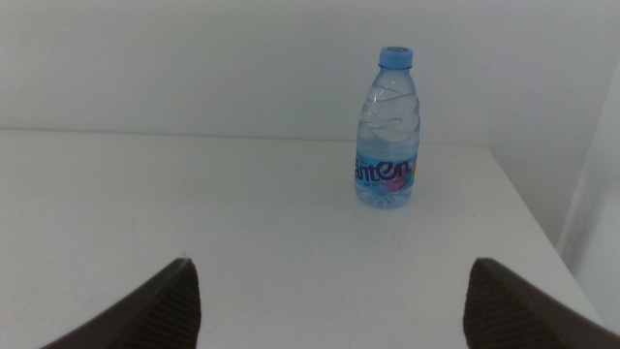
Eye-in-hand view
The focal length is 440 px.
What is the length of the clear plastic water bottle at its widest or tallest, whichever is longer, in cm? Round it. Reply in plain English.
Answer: Somewhere around 17 centimetres.
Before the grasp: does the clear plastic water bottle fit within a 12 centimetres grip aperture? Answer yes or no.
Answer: Yes
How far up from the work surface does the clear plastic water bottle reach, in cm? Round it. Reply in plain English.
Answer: It stands 16 centimetres high.
